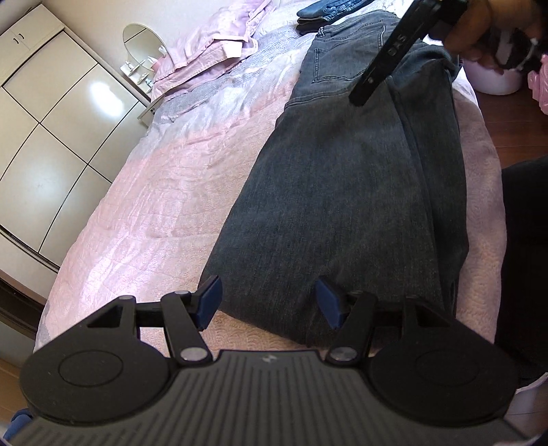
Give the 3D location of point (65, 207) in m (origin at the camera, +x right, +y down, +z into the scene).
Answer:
(-1.699, -0.114, 1.581)

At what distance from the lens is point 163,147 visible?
2.774 feet

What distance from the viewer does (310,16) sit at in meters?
0.604

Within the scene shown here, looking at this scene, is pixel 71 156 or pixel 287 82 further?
pixel 71 156

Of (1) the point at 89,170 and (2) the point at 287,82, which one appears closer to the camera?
(2) the point at 287,82

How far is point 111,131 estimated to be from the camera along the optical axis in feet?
6.042

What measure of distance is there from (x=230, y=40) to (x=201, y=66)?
0.214 metres

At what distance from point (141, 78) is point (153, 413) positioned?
8.316 feet

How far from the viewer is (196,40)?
2.954 ft

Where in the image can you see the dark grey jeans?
(352, 178)

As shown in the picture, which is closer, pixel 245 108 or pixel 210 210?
pixel 210 210

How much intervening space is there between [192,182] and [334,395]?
1.684ft

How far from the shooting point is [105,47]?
151.2 cm

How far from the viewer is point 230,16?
2.613 feet

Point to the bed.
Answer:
[144,213]

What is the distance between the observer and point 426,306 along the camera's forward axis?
78 millimetres

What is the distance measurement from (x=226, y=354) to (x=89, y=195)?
2.292m

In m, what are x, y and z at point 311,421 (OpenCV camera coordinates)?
(0.008, 0.040, 0.038)

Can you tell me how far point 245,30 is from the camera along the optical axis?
80.8 cm
